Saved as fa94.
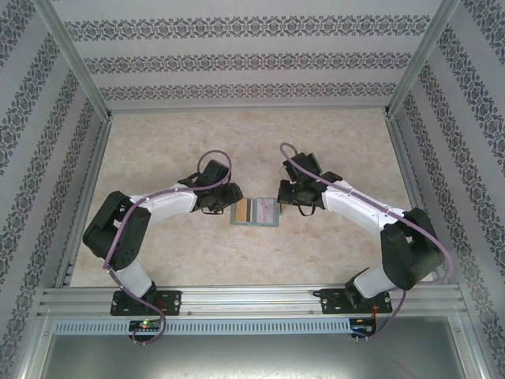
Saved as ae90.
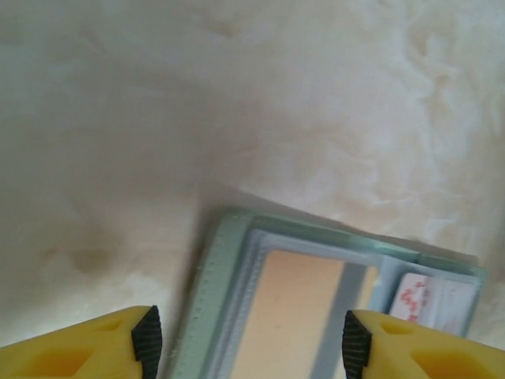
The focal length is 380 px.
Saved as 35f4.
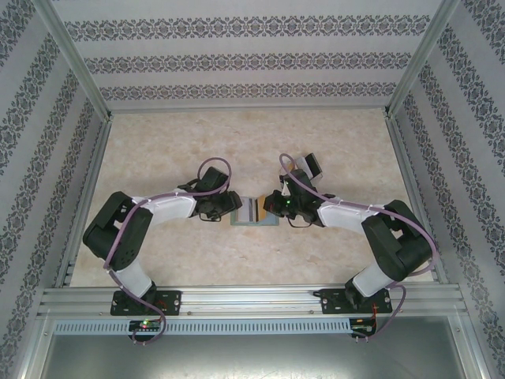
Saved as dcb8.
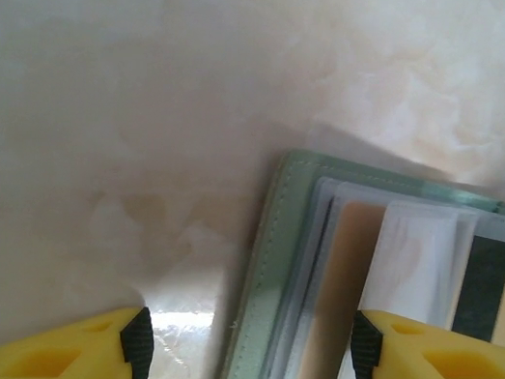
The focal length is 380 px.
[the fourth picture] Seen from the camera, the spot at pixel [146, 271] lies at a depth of 91 mm.
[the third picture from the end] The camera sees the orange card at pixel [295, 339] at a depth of 136 mm.
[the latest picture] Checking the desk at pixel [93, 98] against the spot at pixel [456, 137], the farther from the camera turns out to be the spot at pixel [456, 137].
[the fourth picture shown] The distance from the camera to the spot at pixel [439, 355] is 70 mm.
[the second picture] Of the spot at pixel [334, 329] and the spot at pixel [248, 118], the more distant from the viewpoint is the spot at pixel [334, 329].
